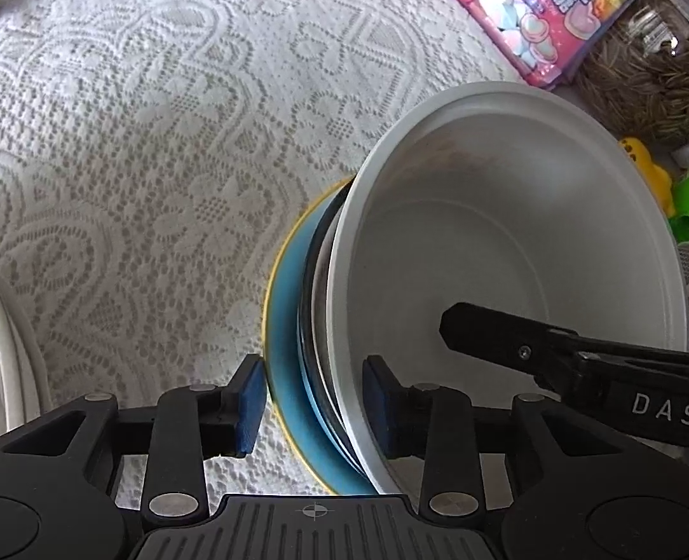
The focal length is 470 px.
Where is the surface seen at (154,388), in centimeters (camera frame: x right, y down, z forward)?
(-8.9, 5.3, 20.9)

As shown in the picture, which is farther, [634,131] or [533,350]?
[634,131]

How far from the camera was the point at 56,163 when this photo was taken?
0.765 ft

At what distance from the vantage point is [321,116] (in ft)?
0.924

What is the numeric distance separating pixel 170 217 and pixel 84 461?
0.191 m

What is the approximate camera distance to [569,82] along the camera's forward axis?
34.9cm

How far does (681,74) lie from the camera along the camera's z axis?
0.841ft

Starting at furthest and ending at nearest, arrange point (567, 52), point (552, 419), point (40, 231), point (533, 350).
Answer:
point (567, 52) > point (40, 231) > point (533, 350) > point (552, 419)

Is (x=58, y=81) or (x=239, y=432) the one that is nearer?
(x=239, y=432)

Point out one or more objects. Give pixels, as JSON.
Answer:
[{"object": "blue plate", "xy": [288, 341]}, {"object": "lace-covered desk", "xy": [159, 86]}]

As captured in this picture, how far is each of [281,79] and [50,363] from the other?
0.219 m

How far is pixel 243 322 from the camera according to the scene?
0.230 metres

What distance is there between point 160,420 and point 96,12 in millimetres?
330

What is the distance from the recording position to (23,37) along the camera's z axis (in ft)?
0.838

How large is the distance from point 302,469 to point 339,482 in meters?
0.082

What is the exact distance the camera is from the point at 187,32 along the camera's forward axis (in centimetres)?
28.5

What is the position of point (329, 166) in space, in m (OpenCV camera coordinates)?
(-0.008, -0.066, 0.271)

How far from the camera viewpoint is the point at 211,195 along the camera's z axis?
249mm
